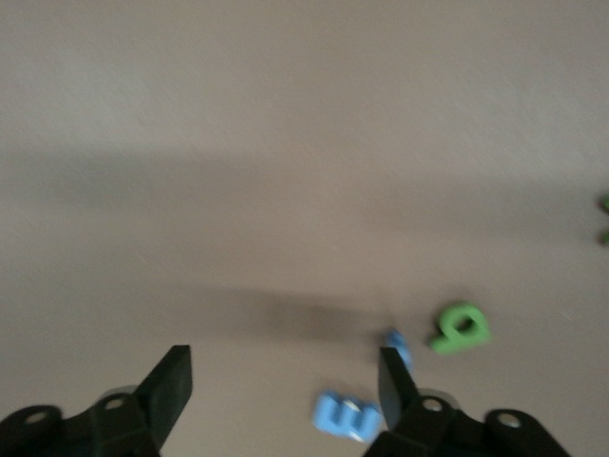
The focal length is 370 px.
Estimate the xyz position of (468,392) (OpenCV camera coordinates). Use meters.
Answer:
(0.098, 0.097, 0.222)

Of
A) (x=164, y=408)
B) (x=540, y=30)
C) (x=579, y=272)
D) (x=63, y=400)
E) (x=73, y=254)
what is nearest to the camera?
(x=164, y=408)

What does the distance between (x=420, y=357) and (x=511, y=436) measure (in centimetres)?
12.9

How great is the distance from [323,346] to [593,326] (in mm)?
154

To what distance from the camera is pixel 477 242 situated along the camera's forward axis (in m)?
0.203

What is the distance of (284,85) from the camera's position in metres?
0.193

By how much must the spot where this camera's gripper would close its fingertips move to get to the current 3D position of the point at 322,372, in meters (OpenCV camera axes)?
(0.019, 0.024, 0.062)

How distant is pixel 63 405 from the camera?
24.5 centimetres

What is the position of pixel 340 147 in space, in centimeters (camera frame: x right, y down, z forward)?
(1.7, -4.6, 19.8)

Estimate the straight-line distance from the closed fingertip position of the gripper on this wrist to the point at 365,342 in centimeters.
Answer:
7.2

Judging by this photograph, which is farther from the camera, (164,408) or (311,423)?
(311,423)

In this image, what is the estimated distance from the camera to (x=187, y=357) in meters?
0.149

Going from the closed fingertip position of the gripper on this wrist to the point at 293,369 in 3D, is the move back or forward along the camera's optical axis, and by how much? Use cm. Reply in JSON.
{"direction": "forward", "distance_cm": 6.3}

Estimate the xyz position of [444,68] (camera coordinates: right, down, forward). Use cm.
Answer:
(7.0, -8.3, 18.6)

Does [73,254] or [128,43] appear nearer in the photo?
[128,43]

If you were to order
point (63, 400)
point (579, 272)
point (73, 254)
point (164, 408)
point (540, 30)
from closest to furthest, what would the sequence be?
point (164, 408), point (540, 30), point (579, 272), point (73, 254), point (63, 400)

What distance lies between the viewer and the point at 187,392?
0.150 metres

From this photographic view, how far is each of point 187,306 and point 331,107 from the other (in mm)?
143

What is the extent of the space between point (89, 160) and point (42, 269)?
0.253 feet

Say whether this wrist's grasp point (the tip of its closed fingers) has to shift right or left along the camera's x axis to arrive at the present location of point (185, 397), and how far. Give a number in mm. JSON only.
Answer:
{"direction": "left", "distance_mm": 38}

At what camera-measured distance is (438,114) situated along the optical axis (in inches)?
7.50

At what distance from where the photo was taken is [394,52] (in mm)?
186

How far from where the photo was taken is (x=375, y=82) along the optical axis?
19.0 centimetres

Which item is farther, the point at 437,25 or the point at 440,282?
the point at 440,282

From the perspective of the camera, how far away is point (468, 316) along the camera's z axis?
205 millimetres

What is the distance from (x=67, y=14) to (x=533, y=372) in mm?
329

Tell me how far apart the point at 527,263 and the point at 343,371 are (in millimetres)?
123
